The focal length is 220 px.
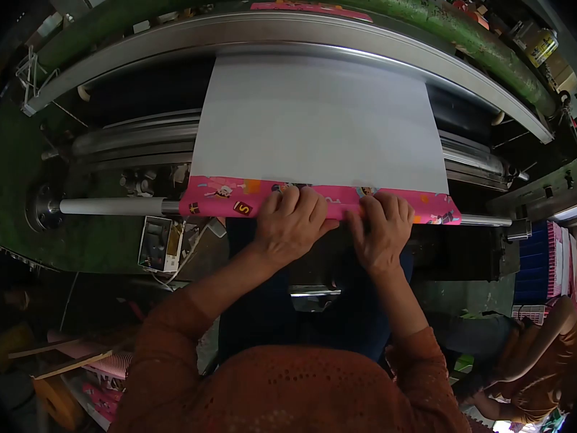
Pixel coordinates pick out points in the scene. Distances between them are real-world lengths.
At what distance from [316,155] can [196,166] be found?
0.621 feet

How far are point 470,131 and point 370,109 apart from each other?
1.217 feet

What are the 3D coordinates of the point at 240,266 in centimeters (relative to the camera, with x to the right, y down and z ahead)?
(-6.8, 7.1, 30.5)

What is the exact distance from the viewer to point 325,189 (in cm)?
33.1

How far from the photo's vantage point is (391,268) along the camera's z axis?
0.964 ft

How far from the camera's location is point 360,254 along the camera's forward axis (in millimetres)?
305

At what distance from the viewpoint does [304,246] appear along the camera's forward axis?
29.4 centimetres

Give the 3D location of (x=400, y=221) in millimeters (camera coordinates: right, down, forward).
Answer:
(152, 6, 276)

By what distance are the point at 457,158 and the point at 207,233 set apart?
927mm

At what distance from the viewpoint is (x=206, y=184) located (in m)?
0.32

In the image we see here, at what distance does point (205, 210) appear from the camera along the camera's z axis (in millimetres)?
288

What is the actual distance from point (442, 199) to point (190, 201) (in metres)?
0.43

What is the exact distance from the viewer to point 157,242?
0.78m

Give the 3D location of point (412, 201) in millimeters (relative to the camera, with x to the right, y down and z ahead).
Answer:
(210, -27, 334)

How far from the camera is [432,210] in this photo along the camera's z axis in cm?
32.0

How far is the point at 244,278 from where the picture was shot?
302 mm
